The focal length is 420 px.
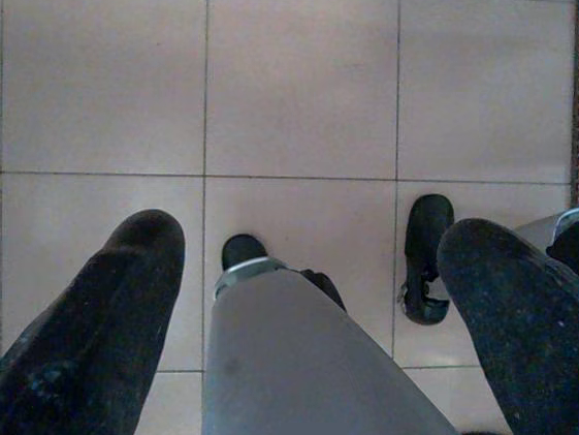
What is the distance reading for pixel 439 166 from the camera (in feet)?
2.10

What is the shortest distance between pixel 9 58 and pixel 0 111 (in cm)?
7.5

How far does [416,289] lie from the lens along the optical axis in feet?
2.05

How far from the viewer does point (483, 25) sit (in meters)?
0.63

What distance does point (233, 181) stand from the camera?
24.13 inches

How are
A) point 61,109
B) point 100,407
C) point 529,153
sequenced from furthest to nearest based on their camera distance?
point 529,153
point 61,109
point 100,407

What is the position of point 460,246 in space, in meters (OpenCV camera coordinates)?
(0.040, 0.007, 0.098)

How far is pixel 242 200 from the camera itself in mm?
617

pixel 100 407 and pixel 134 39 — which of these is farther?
pixel 134 39

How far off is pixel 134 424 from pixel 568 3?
2.669ft

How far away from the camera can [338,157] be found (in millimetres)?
625

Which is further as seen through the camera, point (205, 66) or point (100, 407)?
point (205, 66)

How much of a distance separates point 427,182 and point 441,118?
0.328 ft

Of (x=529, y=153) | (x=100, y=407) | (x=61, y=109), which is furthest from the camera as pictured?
(x=529, y=153)

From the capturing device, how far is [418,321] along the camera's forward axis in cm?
63.7

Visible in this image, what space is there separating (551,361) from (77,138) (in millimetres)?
634

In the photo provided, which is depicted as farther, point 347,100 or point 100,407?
point 347,100

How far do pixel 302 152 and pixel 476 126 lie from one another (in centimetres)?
27.3

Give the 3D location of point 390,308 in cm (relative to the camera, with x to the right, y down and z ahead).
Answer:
(15.5, 14.0, 64.8)

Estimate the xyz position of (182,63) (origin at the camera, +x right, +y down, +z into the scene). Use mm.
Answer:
(-156, -223, 591)

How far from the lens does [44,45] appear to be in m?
0.57

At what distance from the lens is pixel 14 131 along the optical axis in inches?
22.65

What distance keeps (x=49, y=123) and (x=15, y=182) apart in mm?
97
